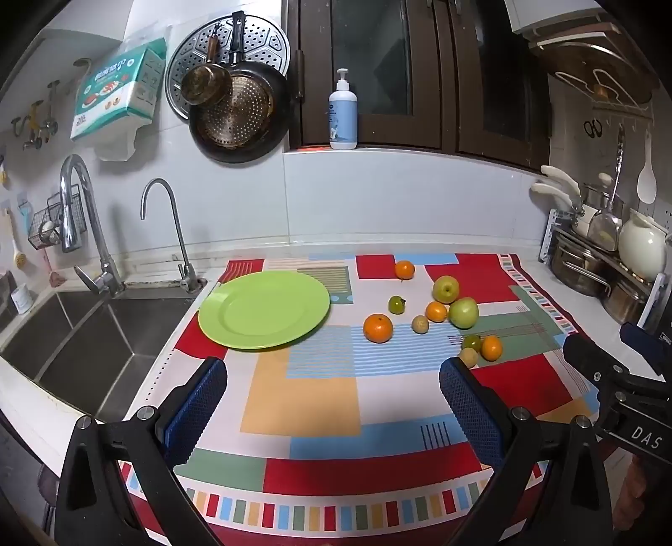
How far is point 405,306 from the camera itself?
0.419m

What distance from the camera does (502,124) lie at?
494 mm

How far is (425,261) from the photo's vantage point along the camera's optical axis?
0.566 metres

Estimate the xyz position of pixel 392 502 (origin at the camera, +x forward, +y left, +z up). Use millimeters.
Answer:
(166, -54, -195)

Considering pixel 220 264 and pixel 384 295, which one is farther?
pixel 220 264

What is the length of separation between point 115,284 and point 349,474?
27.72 inches

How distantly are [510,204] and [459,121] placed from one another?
25.4 centimetres

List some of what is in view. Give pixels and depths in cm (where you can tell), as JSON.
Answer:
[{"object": "lime green plate", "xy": [265, 311], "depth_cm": 42.2}, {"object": "steel sink", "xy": [84, 336]}]

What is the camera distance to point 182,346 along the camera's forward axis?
0.330m

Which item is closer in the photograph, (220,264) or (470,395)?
(470,395)

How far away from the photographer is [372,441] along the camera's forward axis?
227 millimetres

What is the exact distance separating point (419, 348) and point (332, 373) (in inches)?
5.06

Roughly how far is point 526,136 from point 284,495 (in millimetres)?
936

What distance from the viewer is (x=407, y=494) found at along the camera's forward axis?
17.1 centimetres

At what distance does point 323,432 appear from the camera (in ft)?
0.782

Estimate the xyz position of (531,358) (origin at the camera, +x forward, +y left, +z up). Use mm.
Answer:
(296, -303, -113)

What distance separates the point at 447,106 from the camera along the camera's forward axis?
0.481 meters
